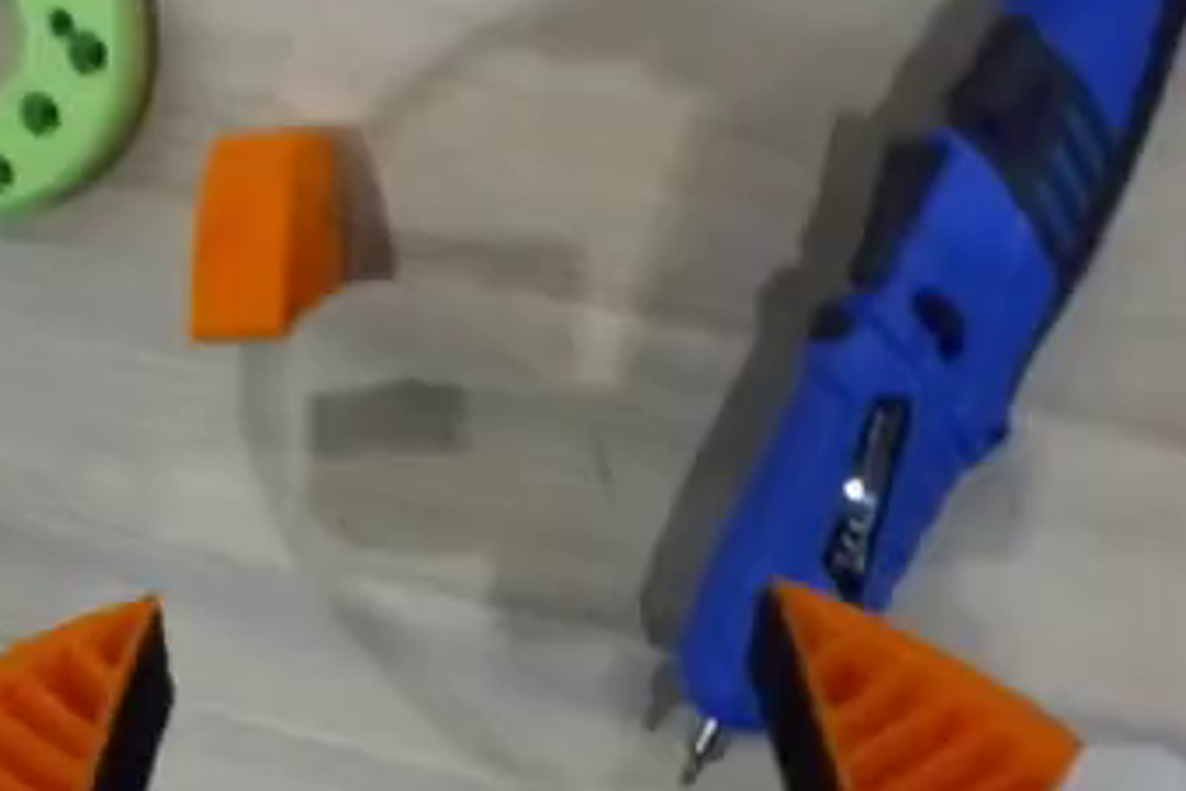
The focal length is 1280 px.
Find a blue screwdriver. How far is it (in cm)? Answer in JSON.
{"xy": [995, 187], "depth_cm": 28.7}
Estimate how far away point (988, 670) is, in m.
0.37
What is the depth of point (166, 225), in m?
0.34
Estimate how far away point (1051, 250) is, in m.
0.29
